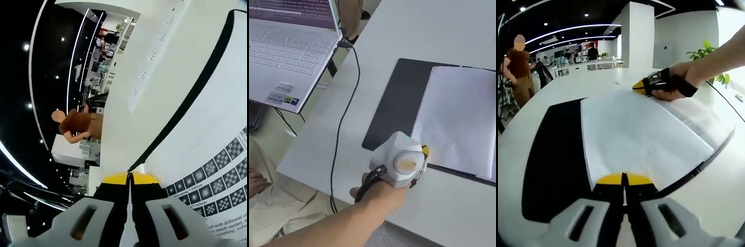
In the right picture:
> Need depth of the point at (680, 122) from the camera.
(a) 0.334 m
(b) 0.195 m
(b) 0.195 m
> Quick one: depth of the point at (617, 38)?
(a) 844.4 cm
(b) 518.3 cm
(b) 518.3 cm
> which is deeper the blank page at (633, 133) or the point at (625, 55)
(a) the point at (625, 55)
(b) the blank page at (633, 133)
(a) the point at (625, 55)
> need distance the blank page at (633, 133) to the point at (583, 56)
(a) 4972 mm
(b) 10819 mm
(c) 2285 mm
(a) 4972 mm
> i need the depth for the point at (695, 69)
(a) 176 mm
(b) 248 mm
(a) 176 mm
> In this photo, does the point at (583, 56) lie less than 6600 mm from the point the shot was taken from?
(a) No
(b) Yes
(b) Yes
